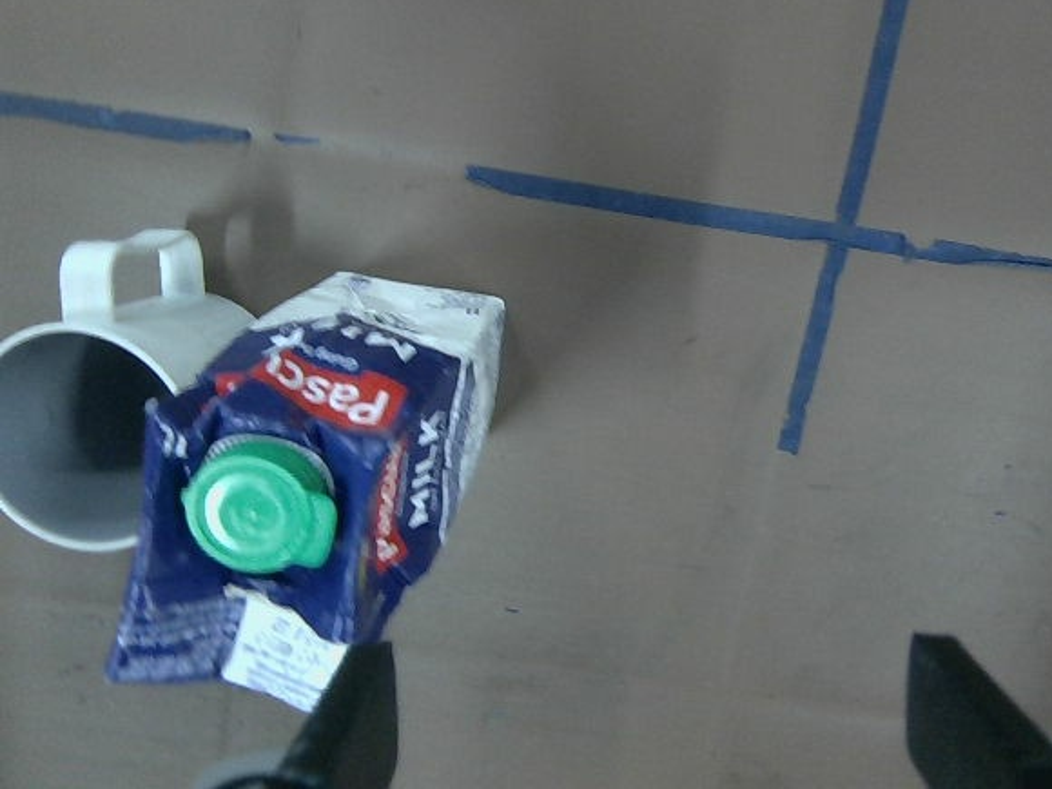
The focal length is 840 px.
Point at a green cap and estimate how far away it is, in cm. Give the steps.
Location: (260, 506)
Edges: (184, 504), (332, 504)
Size in the image = 332 - 184 = 148 px
Actual size ~ 3.4 cm
Depth = focal length * actual size / size in the image = 840 * 3.4 / 148 = 19.3 cm
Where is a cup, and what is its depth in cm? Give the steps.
Location: (82, 372)
Edges: (23, 527), (178, 231)
Size in the image = sqrt((178 - 23)**2 + (527 - 231)**2) = 334 px
Actual size ~ 12.3 cm
Depth = focal length * actual size / size in the image = 840 * 12.3 / 334 = 30.9 cm
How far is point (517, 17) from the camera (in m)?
0.343
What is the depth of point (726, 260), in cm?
36.9
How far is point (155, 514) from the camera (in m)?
0.215
